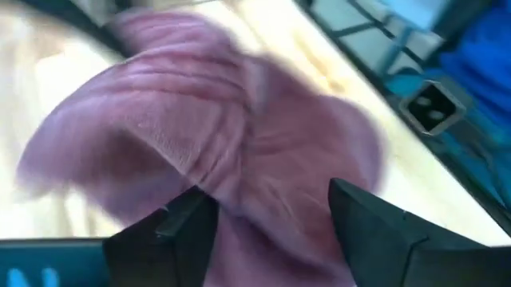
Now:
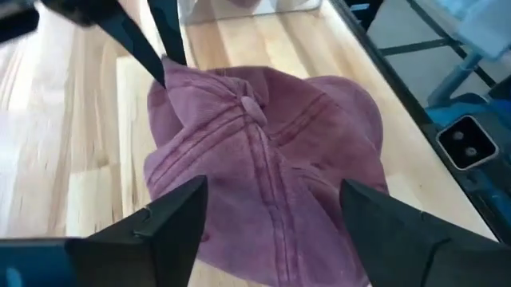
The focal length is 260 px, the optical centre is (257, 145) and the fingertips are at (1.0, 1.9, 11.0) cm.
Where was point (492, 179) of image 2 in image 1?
[457, 139]
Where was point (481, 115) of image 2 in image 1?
[440, 77]
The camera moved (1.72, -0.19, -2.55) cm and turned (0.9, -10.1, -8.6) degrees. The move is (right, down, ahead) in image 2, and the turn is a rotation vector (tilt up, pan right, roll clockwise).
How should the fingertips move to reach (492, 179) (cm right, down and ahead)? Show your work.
Match in image 1: (457, 139)
Lens distortion: small
Without the rotation = (457, 139) rotated by (-0.9, 10.1, 8.6) degrees = (540, 182)
Parallax in x = 540 - 492 = 48 px
Pixels from centre = 540 - 257 = 283 px
Depth = (focal length * move right - pixels from centre * move ahead) / parallax = (260 * 1.72 - 283 * (-2.55)) / 48 = (447.2 - (-721.65)) / 48 = 1168.85 / 48 = 24.4 cm
Right of the camera ≈ 22.4 cm
Down from the camera ≈ 3.3 cm
Offset = (right, down, depth) - fingertips = (22.4, 3.3, 24.4) - (1.0, 1.9, 11.0) = (21.4, 1.4, 13.4) cm
Between the fingers? no
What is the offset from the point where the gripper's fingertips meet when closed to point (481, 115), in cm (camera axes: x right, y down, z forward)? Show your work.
Match in image 1: (440, 77)
Lens distortion: small
Without the rotation = (440, 77) rotated by (-0.9, 10.1, 8.6) degrees = (528, 107)
Parallax in x = 528 - 481 = 47 px
Pixels from centre = 528 - 257 = 271 px
Depth = (focal length * move right - pixels from centre * move ahead) / parallax = (260 * 1.72 - 271 * (-2.55)) / 47 = (447.2 - (-691.05)) / 47 = 1138.25 / 47 = 24.2 cm
Right of the camera ≈ 21.2 cm
Down from the camera ≈ -2.9 cm
Offset = (right, down, depth) - fingertips = (21.2, -2.9, 24.2) - (1.0, 1.9, 11.0) = (20.2, -4.8, 13.2) cm
Between the fingers? no
